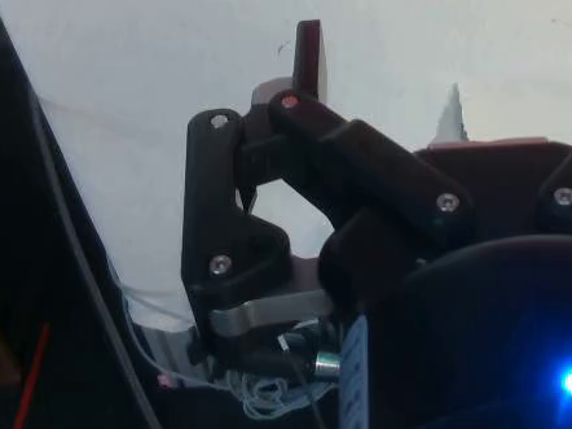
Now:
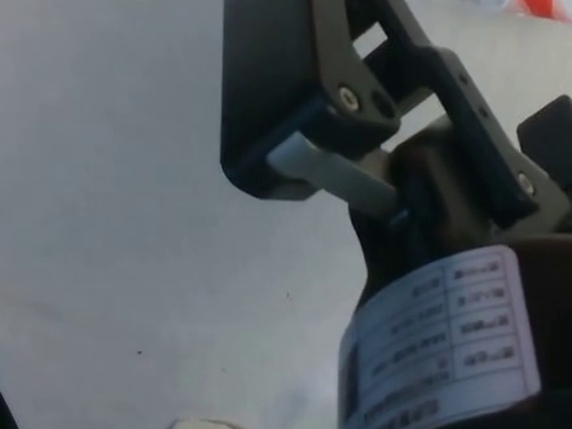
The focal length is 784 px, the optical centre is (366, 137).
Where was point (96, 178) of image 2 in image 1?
[168, 62]
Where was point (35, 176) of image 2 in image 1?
[124, 62]
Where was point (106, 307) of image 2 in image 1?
[176, 161]
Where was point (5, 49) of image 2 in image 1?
out of view
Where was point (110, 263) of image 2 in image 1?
[179, 127]
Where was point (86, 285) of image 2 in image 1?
[161, 144]
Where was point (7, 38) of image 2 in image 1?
out of view
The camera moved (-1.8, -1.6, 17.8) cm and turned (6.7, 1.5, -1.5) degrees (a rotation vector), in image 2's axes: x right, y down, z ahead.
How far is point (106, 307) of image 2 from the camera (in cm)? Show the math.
Match in image 1: (176, 161)
Lens distortion: small
Without the rotation = (176, 161) rotated by (-6.7, -1.5, 1.5) degrees = (150, 249)
Parallax in y = 249 - 307 = -58 px
Pixels from centre = 249 - 137 = 112 px
Depth = (focal length * move down - pixels from centre * move ahead) / parallax = (784 * (-1.6) - 112 * 17.8) / (-58) = (-1254.4 - 1993.6) / (-58) = -3248 / (-58) = 56.0 cm
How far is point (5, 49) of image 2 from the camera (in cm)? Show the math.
Match in image 1: out of view, so can't triangulate
Estimated depth ≈ 43.8 cm
